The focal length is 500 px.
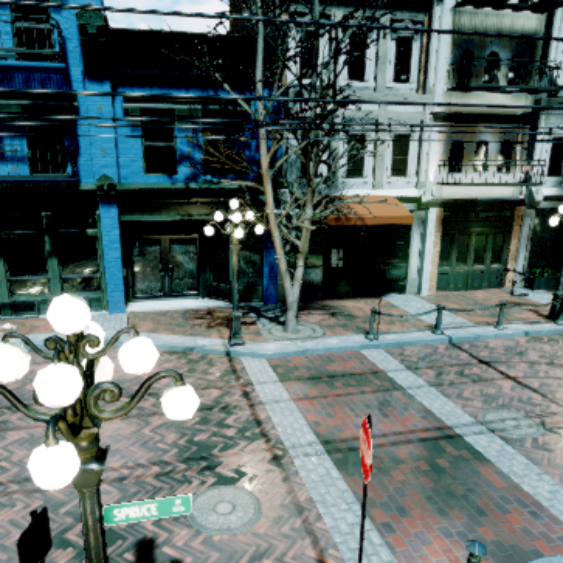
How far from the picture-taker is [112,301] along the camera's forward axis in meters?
15.3

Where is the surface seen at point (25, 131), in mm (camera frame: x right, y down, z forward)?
(-7291, -4211, 14093)

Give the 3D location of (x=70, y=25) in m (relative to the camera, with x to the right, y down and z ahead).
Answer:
(-5.80, -6.92, 13.83)

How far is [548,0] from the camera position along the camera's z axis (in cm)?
1642

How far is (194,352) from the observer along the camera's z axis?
12.6 meters

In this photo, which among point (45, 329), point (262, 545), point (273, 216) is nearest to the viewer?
point (262, 545)

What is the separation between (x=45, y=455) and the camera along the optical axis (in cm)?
236

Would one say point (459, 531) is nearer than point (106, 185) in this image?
Yes

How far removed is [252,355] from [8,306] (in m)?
7.98

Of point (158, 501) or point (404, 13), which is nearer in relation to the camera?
point (158, 501)

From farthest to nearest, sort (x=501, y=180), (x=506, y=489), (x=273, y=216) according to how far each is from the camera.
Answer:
(x=501, y=180) → (x=273, y=216) → (x=506, y=489)

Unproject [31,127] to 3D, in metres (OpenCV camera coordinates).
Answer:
(-7.14, -4.32, 14.16)

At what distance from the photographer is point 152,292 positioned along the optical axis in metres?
16.8

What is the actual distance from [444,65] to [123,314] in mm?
13161

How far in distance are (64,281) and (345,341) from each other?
28.9 feet

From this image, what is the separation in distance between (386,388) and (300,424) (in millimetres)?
2529

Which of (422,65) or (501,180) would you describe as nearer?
(422,65)

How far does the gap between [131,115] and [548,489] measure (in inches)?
535

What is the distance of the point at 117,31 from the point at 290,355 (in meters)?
9.82

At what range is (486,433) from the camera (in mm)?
8897

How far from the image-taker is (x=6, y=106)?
44.8 ft

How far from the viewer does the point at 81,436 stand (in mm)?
3007

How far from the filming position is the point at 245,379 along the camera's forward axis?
435 inches
